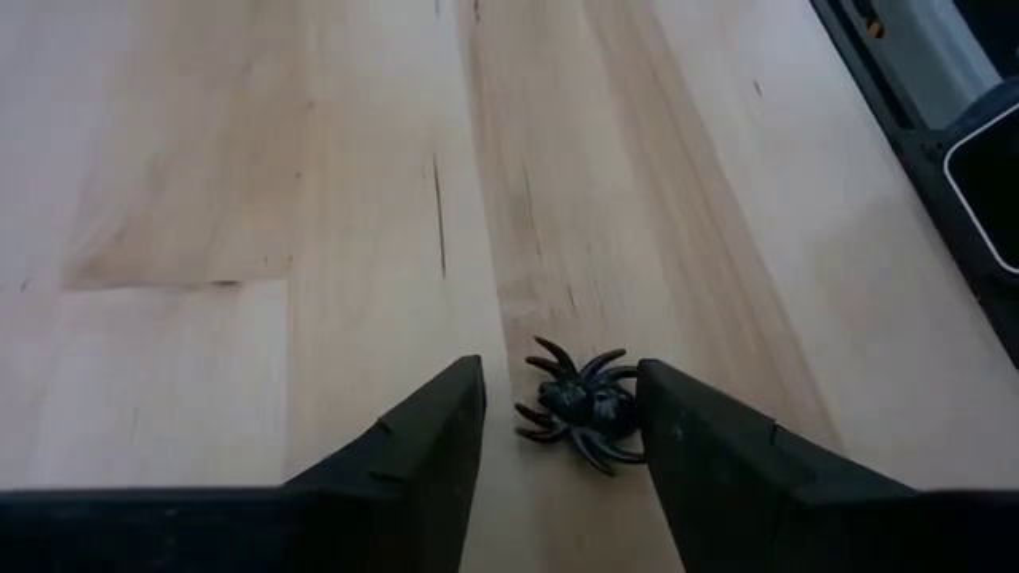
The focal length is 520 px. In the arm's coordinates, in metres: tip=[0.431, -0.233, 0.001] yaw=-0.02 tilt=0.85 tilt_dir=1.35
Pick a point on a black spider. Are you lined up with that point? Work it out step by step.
Black spider: at (581, 409)
Spot straight below the gripper: (558, 384)
Error right in the image ≈ 0.005 m
Error up in the image ≈ -0.005 m
Image right, in the arm's axes = (cos(yaw), sin(yaw)) = (cos(-0.02), sin(-0.02)) = (1.000, -0.020)
Image up, in the arm's axes = (-sin(yaw), cos(yaw)) = (0.020, 1.000)
Move = error right × image right + error up × image up = 0.005 × (1.000, -0.020) + (-0.005) × (0.020, 1.000) = (0.005, -0.005) m
Goal = tip + move = (0.431, -0.233) + (0.005, -0.005) = (0.436, -0.238) m
Distance to move = √(0.005² + (-0.005)²) = 0.007 m
Lined up (within 0.02 m)? 0.007 < 0.02, so yes
